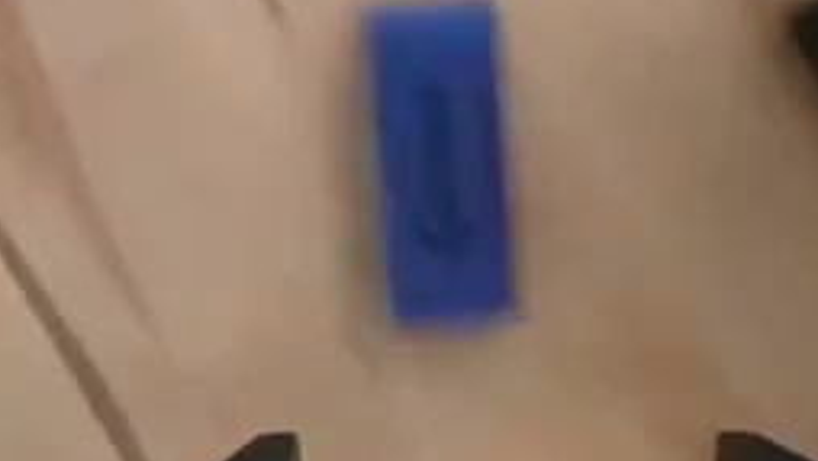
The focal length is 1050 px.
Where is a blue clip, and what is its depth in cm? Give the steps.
Pixel: (433, 56)
Endpoints: (430, 6), (453, 321)
Span in pixels = √((453 - 430)² + (321 - 6)²) = 316 px
Real span ≈ 5.4 cm
Distance from the camera = focal length · real span / span in pixels = 1050 · 5.4 / 316 = 17.9 cm
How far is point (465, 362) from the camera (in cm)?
17.6
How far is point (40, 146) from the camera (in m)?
0.177
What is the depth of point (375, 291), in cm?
17.7
